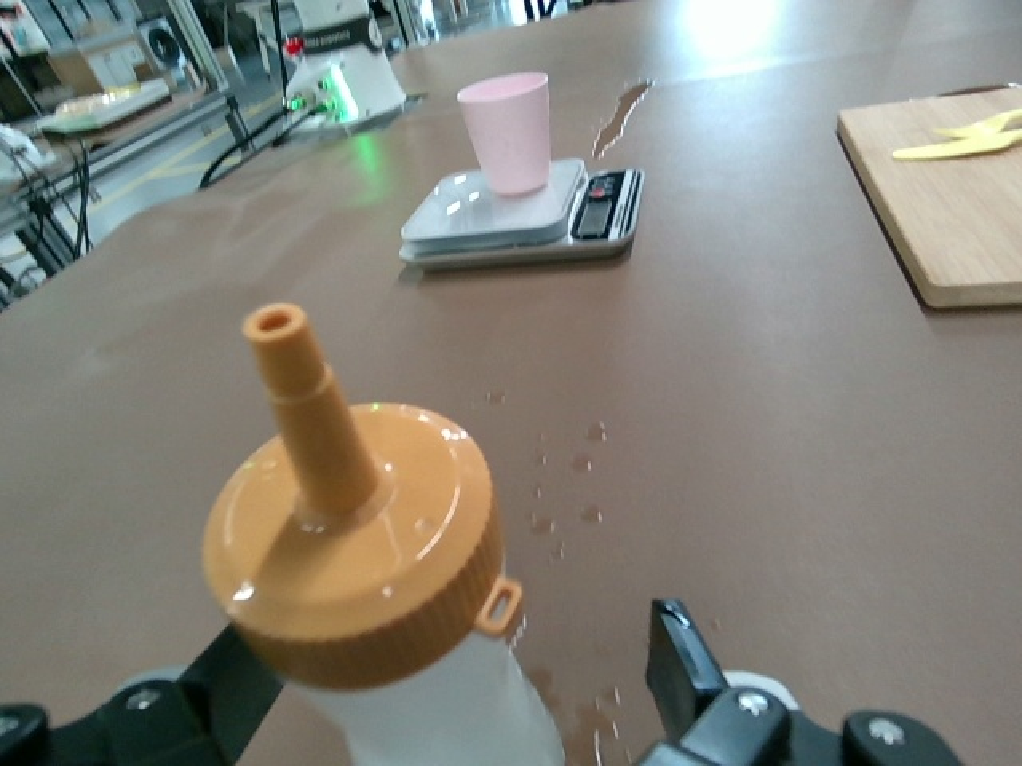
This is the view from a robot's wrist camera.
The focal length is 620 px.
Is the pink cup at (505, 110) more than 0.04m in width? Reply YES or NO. YES
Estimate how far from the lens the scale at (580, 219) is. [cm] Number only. 51.3
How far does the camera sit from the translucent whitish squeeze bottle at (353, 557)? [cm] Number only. 9.5
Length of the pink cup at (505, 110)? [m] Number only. 0.102
